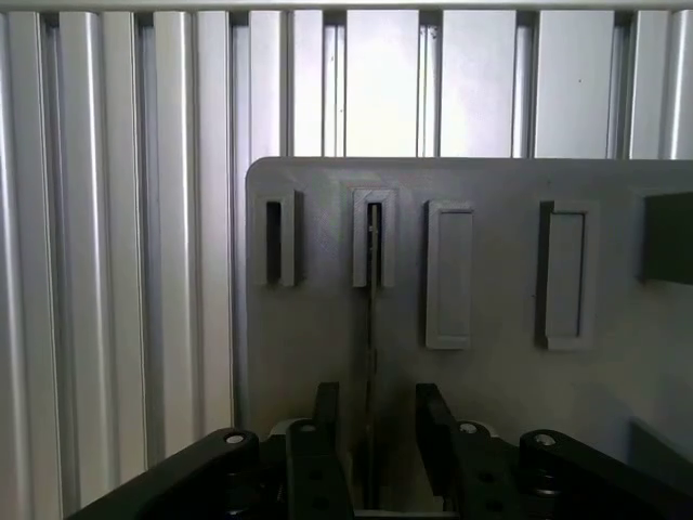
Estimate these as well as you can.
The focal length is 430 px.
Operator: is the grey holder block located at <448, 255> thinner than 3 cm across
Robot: Yep.
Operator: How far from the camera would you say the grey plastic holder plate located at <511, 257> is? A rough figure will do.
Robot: It's about 17 cm away.
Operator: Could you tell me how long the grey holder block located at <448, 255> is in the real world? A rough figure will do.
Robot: 6 cm or so.
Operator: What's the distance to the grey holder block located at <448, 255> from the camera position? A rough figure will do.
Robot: That's 17 cm.
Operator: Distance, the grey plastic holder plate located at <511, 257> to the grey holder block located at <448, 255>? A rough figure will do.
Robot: It comes to 3 cm.
